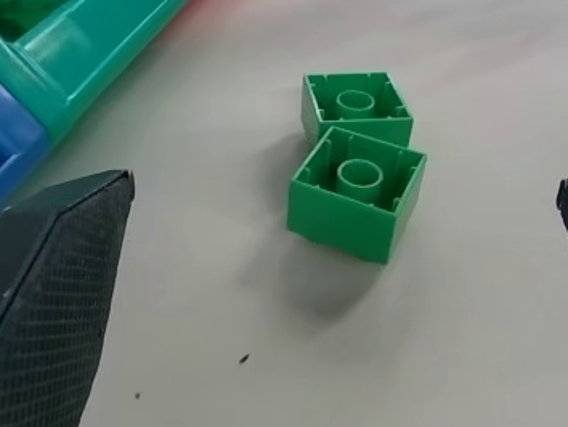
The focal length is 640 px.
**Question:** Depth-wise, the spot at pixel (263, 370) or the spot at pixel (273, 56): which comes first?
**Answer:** spot at pixel (263, 370)

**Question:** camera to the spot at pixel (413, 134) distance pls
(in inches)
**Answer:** 9.2

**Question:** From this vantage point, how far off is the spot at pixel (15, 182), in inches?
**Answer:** 6.5

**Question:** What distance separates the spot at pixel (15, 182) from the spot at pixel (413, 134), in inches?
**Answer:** 5.5

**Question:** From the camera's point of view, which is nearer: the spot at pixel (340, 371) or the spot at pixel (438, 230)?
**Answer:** spot at pixel (340, 371)

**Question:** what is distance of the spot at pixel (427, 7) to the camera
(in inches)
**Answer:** 12.5

